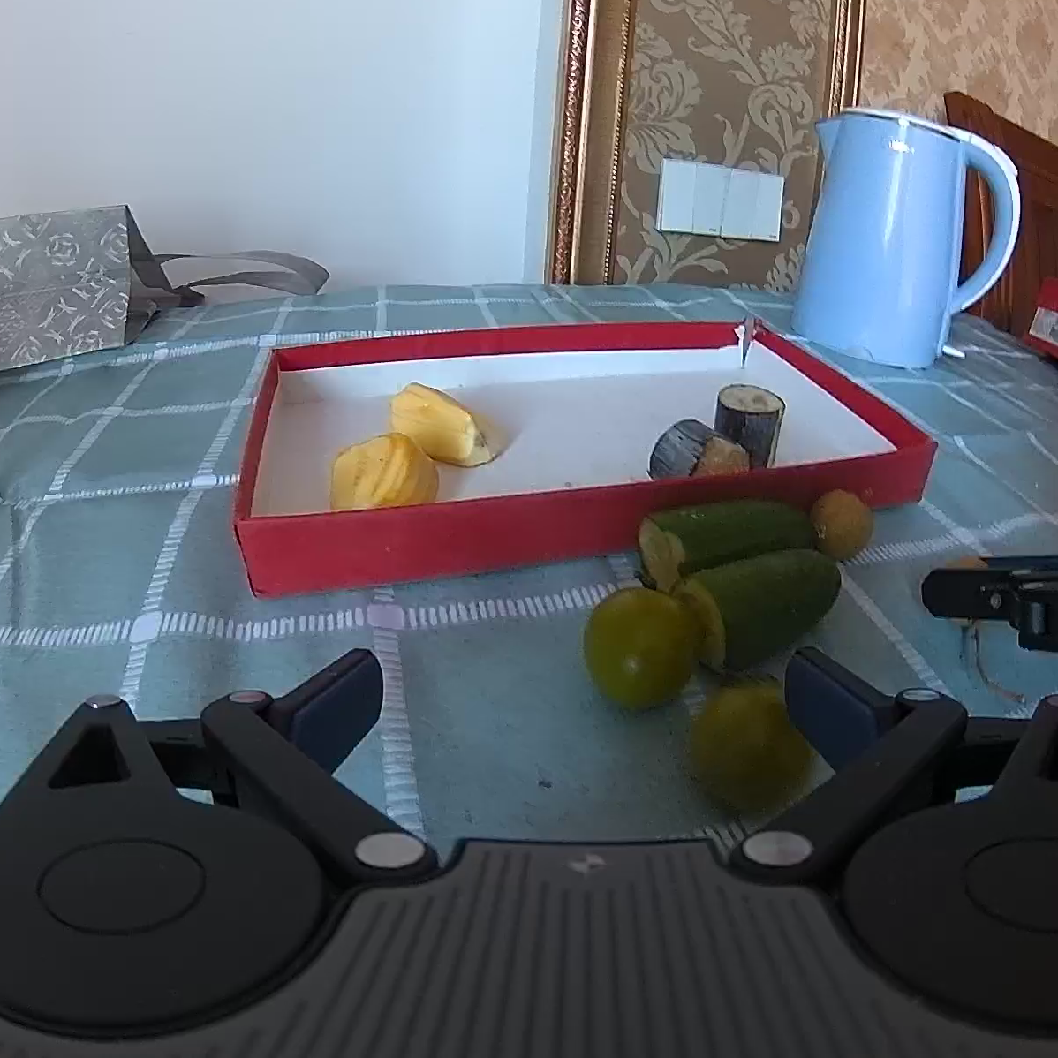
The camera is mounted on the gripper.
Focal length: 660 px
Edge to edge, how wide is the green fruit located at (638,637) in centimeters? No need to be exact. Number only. 3
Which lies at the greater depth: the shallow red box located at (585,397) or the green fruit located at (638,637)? shallow red box
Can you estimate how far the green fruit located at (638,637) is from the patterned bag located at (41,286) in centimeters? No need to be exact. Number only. 54
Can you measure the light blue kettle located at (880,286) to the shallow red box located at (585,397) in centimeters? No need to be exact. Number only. 33
